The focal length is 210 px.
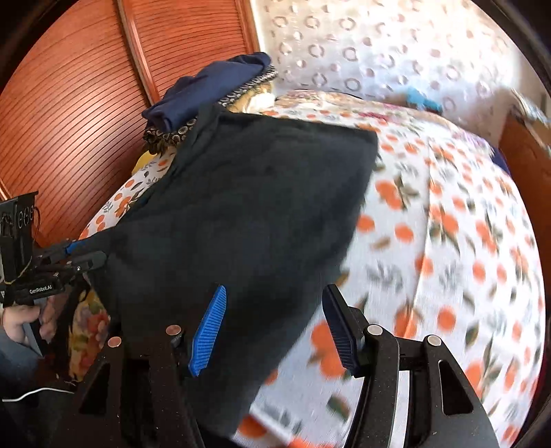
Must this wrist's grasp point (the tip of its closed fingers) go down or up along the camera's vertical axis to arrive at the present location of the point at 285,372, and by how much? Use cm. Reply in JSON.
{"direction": "down", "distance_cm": 4.3}

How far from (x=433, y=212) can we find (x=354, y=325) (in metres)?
0.151

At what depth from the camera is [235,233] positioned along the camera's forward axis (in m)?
0.165

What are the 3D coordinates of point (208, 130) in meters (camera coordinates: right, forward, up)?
(-0.093, 0.273, 0.152)

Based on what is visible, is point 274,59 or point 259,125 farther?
point 274,59

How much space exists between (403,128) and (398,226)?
212mm

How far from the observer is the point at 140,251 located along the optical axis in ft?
0.560

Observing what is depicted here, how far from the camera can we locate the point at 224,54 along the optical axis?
76.4 centimetres

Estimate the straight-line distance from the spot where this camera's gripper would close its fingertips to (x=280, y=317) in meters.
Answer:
0.015

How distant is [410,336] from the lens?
0.346ft

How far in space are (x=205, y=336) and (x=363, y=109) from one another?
1209mm

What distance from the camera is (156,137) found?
0.309m

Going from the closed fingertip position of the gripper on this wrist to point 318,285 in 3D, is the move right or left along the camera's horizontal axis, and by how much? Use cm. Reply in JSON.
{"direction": "right", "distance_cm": 2.8}

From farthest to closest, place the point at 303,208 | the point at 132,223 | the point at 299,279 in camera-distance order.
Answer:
1. the point at 132,223
2. the point at 303,208
3. the point at 299,279

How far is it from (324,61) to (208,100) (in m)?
1.759

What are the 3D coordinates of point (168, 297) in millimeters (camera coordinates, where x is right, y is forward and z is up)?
(-79, 142, -47)

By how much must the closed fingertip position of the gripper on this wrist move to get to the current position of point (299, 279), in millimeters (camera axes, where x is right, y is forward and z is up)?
(16, 11, 7)

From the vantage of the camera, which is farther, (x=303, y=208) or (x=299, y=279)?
(x=303, y=208)

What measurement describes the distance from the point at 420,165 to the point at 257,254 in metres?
0.211

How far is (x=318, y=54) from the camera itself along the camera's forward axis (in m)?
1.345

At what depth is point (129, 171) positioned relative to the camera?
68.6 centimetres

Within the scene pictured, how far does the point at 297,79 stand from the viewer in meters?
1.638

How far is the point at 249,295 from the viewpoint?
0.135 m

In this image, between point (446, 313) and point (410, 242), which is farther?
point (410, 242)

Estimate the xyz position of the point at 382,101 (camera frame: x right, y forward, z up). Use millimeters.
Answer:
(934, 1403, 1147)

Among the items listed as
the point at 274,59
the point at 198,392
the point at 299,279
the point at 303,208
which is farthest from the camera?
the point at 274,59

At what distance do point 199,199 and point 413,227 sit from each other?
19.8 centimetres
